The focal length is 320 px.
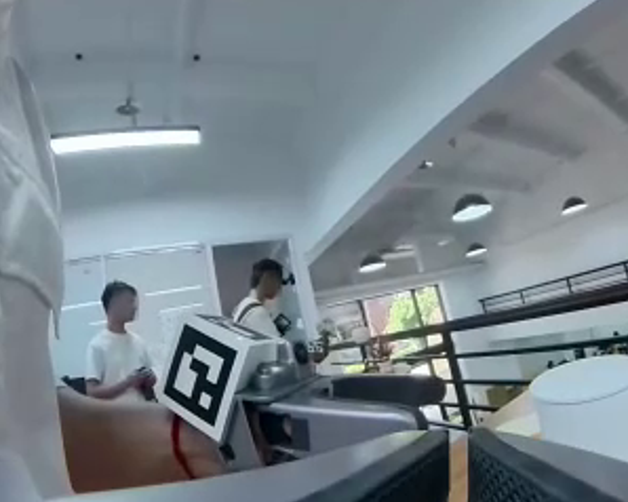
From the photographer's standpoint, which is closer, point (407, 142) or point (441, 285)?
point (407, 142)

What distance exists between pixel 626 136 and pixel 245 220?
654.7 centimetres

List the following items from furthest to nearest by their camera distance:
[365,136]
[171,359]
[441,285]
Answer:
[441,285] > [365,136] > [171,359]

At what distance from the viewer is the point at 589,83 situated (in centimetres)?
300.6

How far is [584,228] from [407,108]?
5.357 m

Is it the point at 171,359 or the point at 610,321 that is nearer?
the point at 171,359

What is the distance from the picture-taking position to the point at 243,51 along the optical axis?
9.719 feet

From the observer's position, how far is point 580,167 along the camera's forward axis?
469.7 centimetres

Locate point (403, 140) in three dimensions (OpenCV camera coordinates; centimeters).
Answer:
(57.2, -77.3, 209.8)

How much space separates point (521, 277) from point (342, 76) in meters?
5.765

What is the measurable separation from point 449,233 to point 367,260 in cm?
198.3

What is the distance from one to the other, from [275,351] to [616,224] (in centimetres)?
678.7

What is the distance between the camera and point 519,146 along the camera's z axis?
443.4 cm

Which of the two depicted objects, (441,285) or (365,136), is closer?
(365,136)

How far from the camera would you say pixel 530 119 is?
12.927 feet

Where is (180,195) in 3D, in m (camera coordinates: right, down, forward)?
(-1.512, -0.615, 3.773)

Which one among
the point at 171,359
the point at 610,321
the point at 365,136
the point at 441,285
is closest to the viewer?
the point at 171,359

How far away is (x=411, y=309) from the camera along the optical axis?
6.275 meters

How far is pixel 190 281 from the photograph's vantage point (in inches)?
140.46

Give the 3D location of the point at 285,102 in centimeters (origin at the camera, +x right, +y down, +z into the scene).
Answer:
(-37.2, -157.5, 346.2)

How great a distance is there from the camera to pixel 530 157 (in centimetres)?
474.6

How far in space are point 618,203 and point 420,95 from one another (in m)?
5.300

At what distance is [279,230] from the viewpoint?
4007mm
